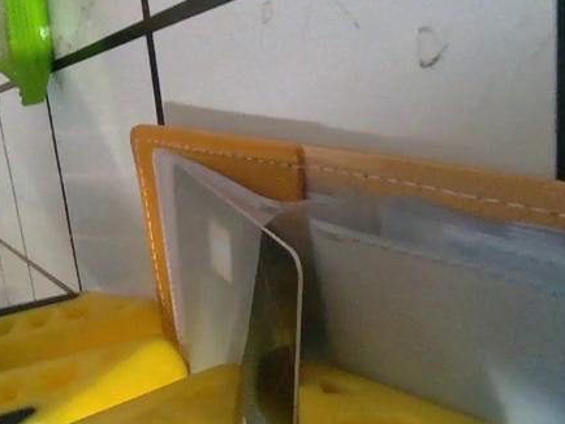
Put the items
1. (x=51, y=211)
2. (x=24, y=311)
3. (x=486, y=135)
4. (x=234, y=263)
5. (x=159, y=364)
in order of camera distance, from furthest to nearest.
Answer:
1. (x=51, y=211)
2. (x=24, y=311)
3. (x=159, y=364)
4. (x=234, y=263)
5. (x=486, y=135)

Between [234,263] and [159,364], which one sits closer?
[234,263]

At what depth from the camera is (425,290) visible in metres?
0.07

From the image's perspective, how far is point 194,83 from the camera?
0.12 metres

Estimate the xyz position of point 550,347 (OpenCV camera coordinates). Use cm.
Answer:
(2.9, 1.5, 5.7)

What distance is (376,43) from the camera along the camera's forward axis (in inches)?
2.99

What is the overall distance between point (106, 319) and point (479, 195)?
113 millimetres

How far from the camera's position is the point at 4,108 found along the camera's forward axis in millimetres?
268

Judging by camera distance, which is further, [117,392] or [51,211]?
[51,211]

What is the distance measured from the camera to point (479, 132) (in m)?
0.07

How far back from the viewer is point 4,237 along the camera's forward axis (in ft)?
1.13

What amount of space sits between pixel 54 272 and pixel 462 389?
0.765 ft

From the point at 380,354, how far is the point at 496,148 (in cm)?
3.3

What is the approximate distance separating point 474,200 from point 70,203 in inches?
7.17

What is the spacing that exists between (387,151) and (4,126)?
26.4cm

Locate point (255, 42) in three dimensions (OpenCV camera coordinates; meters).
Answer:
(-0.005, -0.032, 0.097)

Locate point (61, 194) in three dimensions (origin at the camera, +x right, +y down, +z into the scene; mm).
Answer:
(-95, -8, 216)

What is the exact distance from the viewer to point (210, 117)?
0.11 m

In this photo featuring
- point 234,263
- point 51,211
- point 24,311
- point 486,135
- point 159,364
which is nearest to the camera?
point 486,135

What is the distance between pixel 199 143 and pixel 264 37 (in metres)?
0.03

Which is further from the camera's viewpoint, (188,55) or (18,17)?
(18,17)

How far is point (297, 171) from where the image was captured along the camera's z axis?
0.282 feet

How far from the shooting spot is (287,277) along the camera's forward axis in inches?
3.24
